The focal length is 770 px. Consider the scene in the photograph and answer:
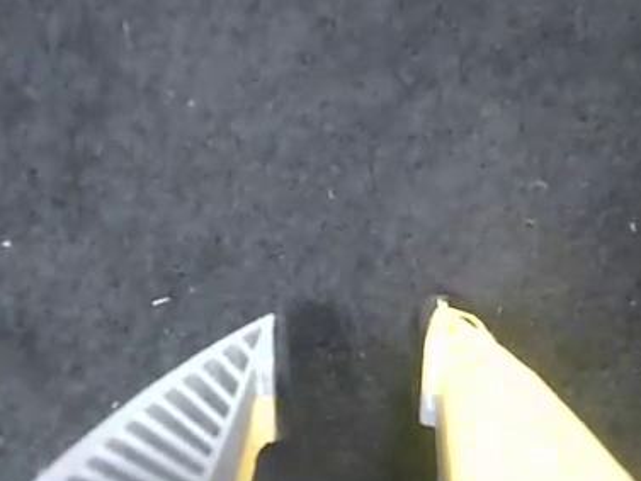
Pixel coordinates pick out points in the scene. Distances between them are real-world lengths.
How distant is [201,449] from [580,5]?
85 millimetres

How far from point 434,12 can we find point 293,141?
1.15 inches

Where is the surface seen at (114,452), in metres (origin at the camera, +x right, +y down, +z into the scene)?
(-0.025, 0.026, 0.094)

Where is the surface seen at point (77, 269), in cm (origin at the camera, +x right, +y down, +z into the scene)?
(-3.8, 0.5, 12.2)

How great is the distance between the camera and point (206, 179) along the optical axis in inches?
4.73

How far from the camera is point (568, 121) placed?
0.12m

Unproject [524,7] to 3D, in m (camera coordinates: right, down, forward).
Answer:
(0.031, -0.036, 0.118)

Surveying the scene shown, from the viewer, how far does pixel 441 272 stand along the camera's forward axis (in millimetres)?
125

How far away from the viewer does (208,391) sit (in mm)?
106

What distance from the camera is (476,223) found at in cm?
12.4

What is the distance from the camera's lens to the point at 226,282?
0.404 ft

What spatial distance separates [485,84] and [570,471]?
0.06 m

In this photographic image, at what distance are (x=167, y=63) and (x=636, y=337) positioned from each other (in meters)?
0.09

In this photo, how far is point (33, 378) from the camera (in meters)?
0.12

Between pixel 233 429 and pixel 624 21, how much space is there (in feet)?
0.28

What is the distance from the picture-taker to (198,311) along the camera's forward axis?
124 millimetres

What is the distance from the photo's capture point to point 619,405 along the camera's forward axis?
0.13 meters

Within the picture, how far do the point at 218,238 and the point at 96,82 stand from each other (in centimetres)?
3.0
